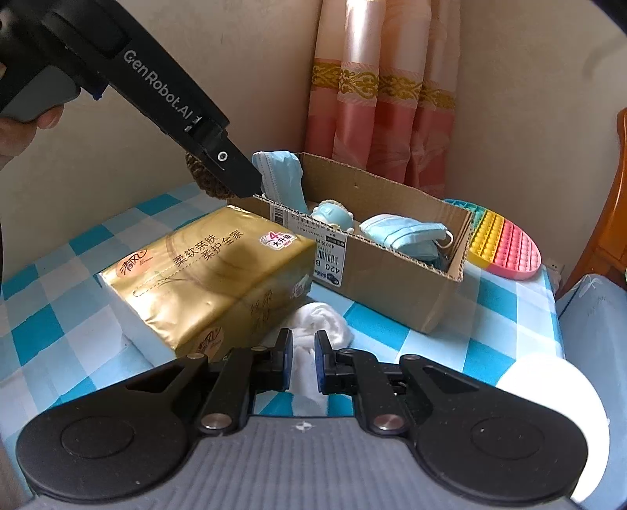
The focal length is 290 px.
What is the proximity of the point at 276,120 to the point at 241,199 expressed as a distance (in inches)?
14.84

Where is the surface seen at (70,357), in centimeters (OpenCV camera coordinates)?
(-18.5, 7.0, 16.8)

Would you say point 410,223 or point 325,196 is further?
point 325,196

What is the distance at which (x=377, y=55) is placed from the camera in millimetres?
409

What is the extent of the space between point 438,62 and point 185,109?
0.764 meters

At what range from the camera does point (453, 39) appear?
0.586 metres

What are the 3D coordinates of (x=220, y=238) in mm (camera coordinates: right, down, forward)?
(-60, -22, 204)

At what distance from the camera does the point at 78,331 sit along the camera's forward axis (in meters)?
0.189

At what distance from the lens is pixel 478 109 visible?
2.524 ft

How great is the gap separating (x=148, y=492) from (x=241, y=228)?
0.198 m

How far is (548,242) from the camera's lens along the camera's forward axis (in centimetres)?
82.4

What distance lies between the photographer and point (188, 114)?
0.271 ft

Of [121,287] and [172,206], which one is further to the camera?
[172,206]

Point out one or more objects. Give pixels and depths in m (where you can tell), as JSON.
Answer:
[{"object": "blue-and-white checked tablecloth", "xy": [450, 337], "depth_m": 0.230}, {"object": "gold plastic tissue pack", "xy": [204, 275], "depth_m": 0.171}, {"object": "white-lidded jar", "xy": [573, 391]}, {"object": "white crumpled cloth", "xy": [313, 325]}, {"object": "brown scrunchie", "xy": [200, 177]}]

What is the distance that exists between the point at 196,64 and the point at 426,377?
0.468 m

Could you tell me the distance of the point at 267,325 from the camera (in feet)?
0.670

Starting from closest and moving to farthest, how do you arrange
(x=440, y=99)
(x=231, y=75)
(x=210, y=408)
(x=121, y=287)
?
(x=210, y=408)
(x=121, y=287)
(x=231, y=75)
(x=440, y=99)

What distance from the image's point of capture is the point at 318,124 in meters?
0.602
